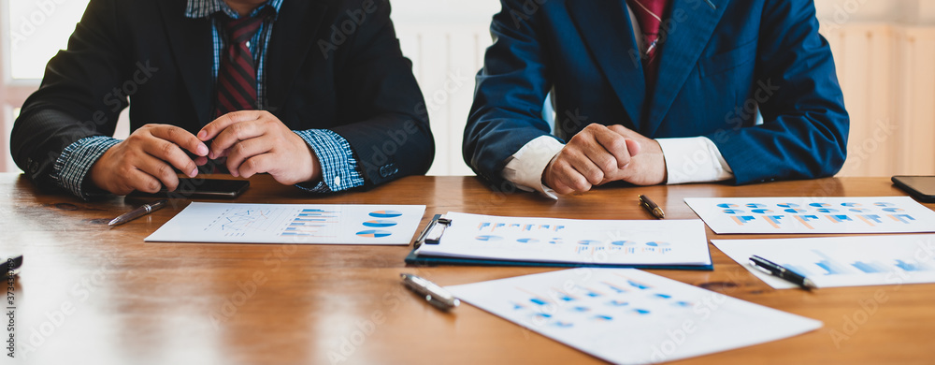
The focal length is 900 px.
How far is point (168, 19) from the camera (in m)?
1.333
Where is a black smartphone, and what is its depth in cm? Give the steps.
Position in the image: (202, 189)
Edge pixels: (130, 194), (249, 185)
Apparent size = √((249 − 130)² + (194 − 185)²) = 119 px
Actual size ≈ 15.2 cm
Distance from the camera = focal length × actual size / apparent size = 900 × 15.2 / 119 = 115.0 cm
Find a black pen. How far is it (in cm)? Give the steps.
Position in the image: (782, 272)
Edge pixels: (750, 258), (817, 287)
Apparent size = √((817 − 750)² + (287 − 258)²) = 73 px
Actual size ≈ 6.5 cm
Distance from the camera = focal length × actual size / apparent size = 900 × 6.5 / 73 = 80.1 cm
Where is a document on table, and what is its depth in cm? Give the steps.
Position in the image: (572, 240)
Edge pixels: (421, 246), (707, 243)
Apparent size = √((707 − 421)² + (246 − 243)²) = 286 px
Actual size ≈ 28.5 cm
Distance from the camera = focal length × actual size / apparent size = 900 × 28.5 / 286 = 89.7 cm
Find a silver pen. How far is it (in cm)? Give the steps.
Position in the image: (137, 212)
Edge pixels: (107, 225), (167, 200)
Apparent size = √((167 − 107)² + (225 − 200)²) = 65 px
Actual size ≈ 7.3 cm
Distance from the camera = focal length × actual size / apparent size = 900 × 7.3 / 65 = 101.1 cm
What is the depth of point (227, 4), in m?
1.363
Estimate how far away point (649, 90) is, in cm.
136.5
